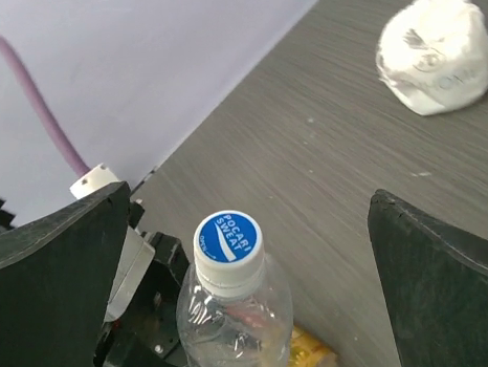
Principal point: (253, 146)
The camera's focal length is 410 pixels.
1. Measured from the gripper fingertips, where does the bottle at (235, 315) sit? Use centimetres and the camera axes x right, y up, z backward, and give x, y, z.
[-0.6, -6.1, -4.1]
